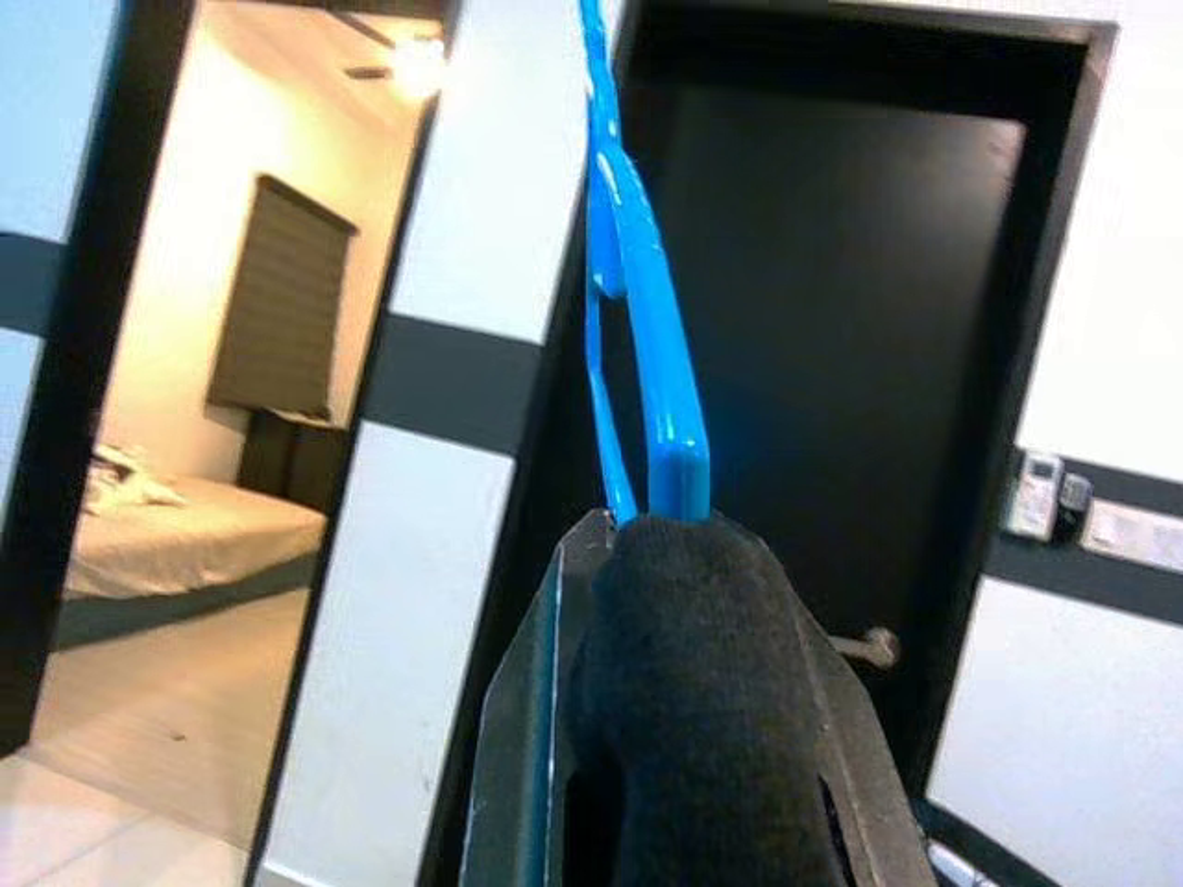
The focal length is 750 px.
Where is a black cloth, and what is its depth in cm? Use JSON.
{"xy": [688, 703], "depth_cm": 6.2}
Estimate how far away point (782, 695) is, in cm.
6.4
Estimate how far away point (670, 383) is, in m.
0.082
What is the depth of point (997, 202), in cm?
124.7
